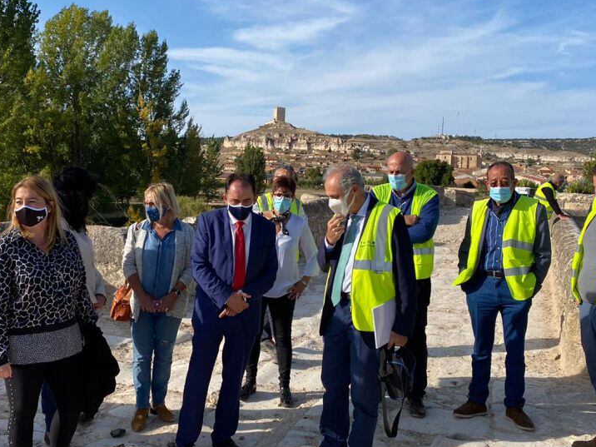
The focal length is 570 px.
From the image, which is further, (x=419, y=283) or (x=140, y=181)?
(x=140, y=181)

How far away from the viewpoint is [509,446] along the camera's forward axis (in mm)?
3598

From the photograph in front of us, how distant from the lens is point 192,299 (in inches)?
272

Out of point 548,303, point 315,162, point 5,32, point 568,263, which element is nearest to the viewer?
point 568,263

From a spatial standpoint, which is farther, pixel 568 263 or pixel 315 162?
pixel 315 162

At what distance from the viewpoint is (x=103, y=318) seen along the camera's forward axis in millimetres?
6506

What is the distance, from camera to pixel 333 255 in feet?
11.1

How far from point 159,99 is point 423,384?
113 ft

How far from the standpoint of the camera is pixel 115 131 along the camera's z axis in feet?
109

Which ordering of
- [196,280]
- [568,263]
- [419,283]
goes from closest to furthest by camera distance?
[196,280]
[419,283]
[568,263]

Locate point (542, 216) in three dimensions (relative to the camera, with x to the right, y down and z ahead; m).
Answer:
(1.69, -0.05, 4.06)

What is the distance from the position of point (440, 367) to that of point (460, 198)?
20.0m

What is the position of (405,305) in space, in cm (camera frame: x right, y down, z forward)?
(58, 45, 315)

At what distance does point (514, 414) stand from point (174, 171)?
32988 mm

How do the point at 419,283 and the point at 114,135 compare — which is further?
the point at 114,135

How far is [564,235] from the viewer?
6.87 metres

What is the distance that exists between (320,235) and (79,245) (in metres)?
6.68

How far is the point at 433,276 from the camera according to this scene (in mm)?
9591

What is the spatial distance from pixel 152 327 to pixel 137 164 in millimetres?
31316

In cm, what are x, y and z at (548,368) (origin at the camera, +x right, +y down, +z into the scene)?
(225, 131, 527)

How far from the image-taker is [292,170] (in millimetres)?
5007

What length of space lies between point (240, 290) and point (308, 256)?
119cm

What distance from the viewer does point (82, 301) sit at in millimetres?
3002
